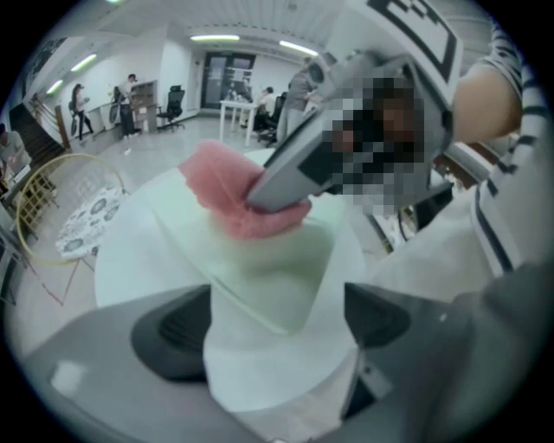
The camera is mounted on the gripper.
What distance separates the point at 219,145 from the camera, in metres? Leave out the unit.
0.096
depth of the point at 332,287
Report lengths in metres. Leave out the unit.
0.177
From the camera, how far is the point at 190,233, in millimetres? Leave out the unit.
118
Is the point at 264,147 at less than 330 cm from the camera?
yep
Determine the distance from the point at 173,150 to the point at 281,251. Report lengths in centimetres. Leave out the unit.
256.3
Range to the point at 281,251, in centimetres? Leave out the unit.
12.8
